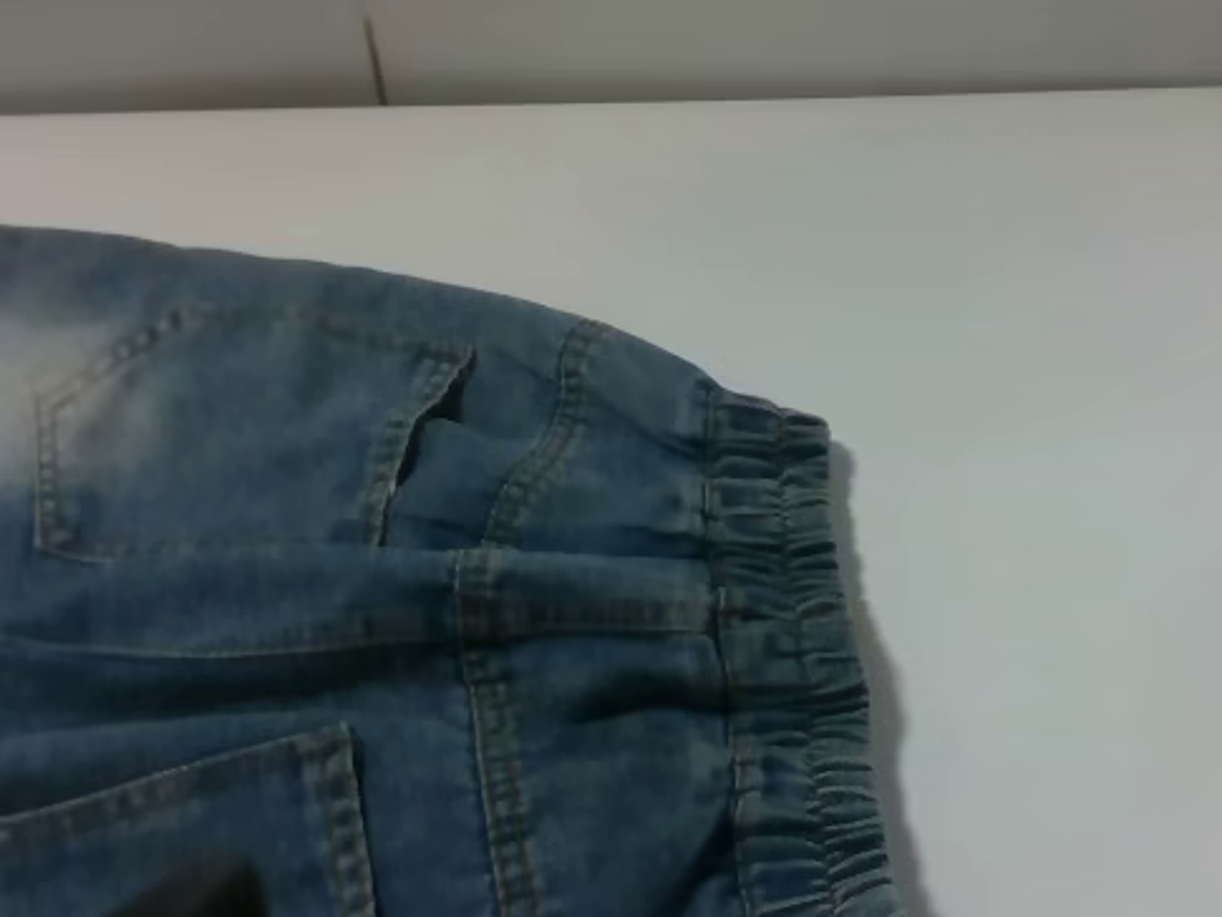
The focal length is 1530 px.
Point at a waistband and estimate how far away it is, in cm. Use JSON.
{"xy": [794, 762], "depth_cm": 42.8}
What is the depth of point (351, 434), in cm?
49.5
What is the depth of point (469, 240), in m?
0.604
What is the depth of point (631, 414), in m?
0.518
